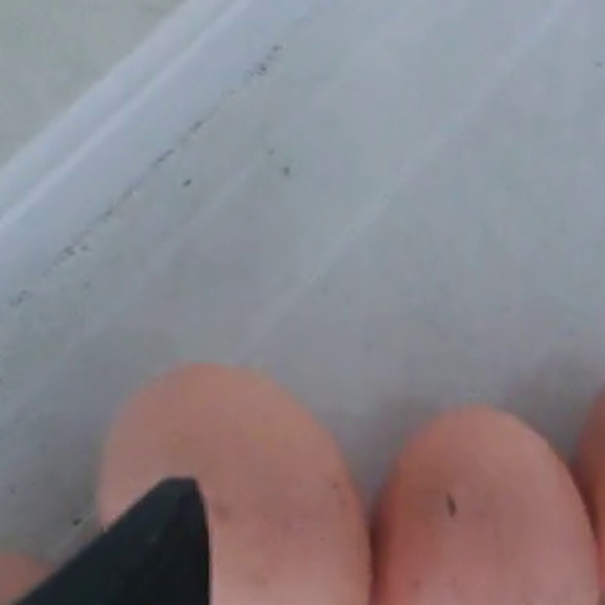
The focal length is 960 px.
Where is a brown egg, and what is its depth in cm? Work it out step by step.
Location: (486, 566)
Endpoints: (377, 575), (596, 575)
Size in pixels = 596 − 377 = 219 px
Actual size ≈ 3.9 cm
Depth = focal length × actual size ÷ size in pixels = 960 × 3.9 ÷ 219 = 17.1 cm
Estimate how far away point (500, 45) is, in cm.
22.6
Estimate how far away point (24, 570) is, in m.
0.156
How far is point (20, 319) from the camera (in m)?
0.183
